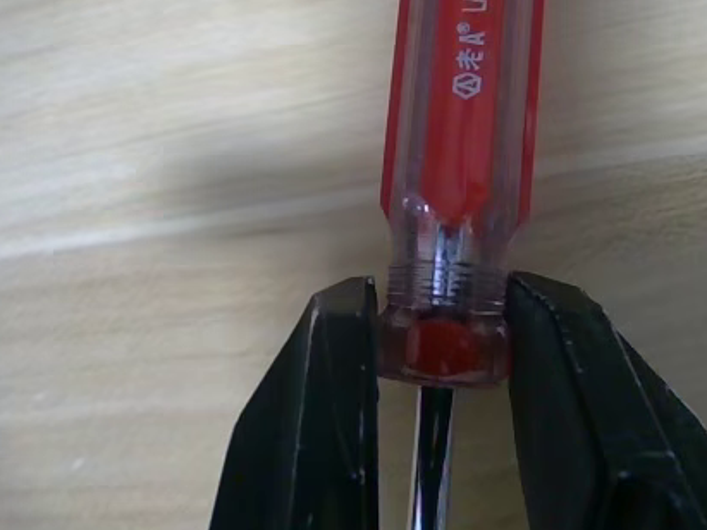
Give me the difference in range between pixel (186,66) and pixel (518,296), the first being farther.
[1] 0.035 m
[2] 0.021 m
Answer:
[1] 0.035 m
